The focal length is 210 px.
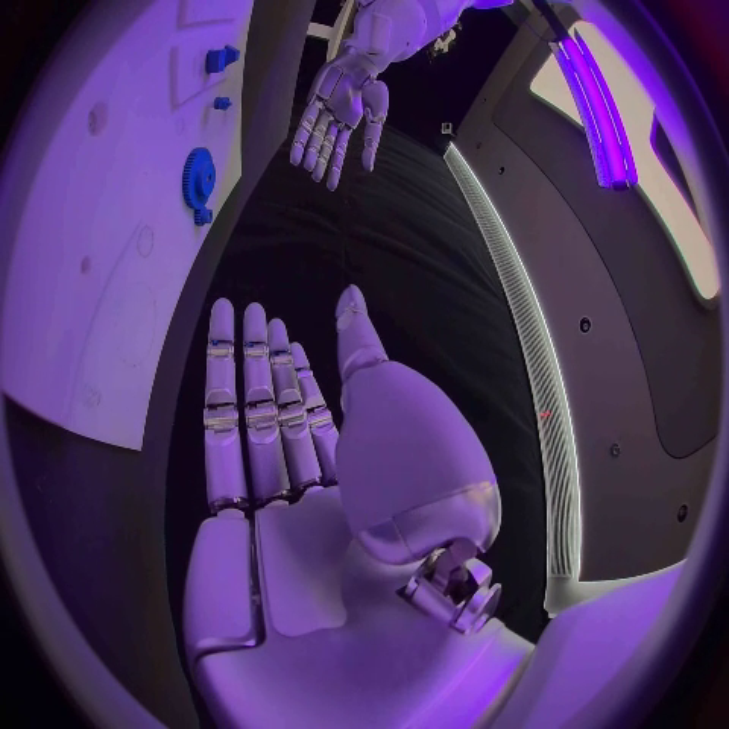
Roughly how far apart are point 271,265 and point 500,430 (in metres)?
1.322

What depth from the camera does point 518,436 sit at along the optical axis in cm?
104.1

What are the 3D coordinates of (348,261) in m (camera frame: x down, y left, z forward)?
(-0.365, 0.049, 0.871)

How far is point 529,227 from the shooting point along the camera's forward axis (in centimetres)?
133.3

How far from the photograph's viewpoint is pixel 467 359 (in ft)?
3.379

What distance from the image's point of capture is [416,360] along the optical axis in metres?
0.868

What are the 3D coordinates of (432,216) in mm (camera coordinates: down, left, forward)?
(-950, -584, 1424)

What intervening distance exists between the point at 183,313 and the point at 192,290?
0.035 m

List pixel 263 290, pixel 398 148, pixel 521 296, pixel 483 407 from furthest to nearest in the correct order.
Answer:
1. pixel 398 148
2. pixel 521 296
3. pixel 483 407
4. pixel 263 290

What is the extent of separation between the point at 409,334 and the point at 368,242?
1.439 feet

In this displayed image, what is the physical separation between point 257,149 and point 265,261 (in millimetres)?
389

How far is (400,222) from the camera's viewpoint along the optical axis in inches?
46.43

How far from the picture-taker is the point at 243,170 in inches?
12.01

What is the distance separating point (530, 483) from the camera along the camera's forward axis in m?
0.964

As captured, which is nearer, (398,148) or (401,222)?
(401,222)

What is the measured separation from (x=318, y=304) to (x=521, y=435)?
53.98 inches

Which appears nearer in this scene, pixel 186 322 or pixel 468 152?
pixel 186 322

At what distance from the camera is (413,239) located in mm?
1178

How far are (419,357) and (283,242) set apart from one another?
0.709 meters

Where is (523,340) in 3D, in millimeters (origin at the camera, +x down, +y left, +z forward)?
(-157, -1404, 1418)

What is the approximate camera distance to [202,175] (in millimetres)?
158

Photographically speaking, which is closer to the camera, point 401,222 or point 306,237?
point 306,237

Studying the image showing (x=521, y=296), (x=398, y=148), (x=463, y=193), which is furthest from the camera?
(x=463, y=193)
